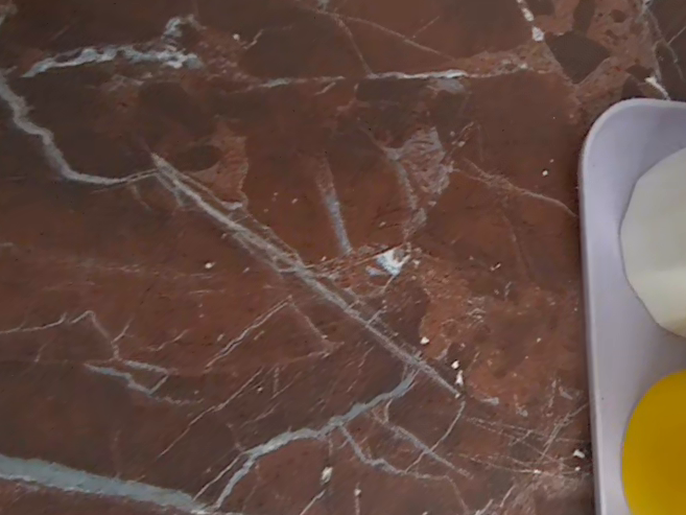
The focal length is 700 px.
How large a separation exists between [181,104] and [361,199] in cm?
7.2

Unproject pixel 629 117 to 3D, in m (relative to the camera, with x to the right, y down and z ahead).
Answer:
(0.130, -0.060, 0.300)

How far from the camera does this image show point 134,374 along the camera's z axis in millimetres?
281

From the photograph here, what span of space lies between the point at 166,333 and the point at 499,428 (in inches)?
5.04

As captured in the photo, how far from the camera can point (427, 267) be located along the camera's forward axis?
0.294 metres

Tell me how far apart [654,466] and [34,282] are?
22.9cm

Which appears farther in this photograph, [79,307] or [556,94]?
[556,94]

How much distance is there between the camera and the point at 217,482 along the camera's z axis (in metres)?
0.277

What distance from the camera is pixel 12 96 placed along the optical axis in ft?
0.961

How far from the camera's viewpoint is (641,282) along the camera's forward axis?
286mm

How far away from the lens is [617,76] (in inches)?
12.37

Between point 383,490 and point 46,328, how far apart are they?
0.413 feet

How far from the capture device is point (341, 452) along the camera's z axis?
28.1cm

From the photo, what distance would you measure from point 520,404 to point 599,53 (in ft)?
0.520

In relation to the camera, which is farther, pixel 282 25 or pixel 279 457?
pixel 282 25

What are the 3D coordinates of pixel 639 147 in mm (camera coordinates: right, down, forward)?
(136, -48, 302)

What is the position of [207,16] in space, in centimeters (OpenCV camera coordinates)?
(-4.7, -8.8, 30.3)

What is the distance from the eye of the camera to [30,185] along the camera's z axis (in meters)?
0.289

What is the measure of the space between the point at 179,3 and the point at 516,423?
7.98 inches

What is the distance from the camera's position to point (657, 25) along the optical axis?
1.050ft
